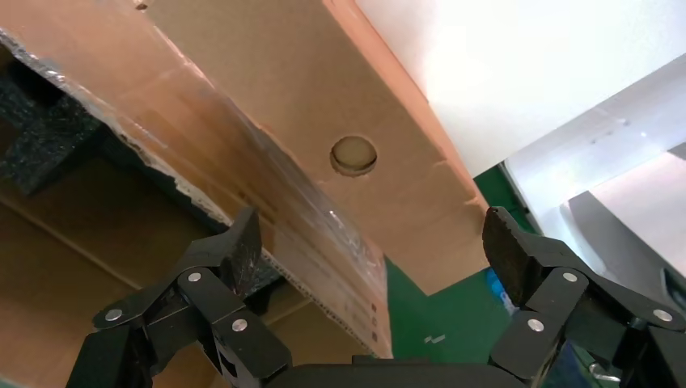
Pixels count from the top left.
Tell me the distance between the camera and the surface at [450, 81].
14.7 in.

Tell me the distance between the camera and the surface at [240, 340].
3.2 in.

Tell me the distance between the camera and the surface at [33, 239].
14.3 in.

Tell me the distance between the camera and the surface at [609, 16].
13.3 in.

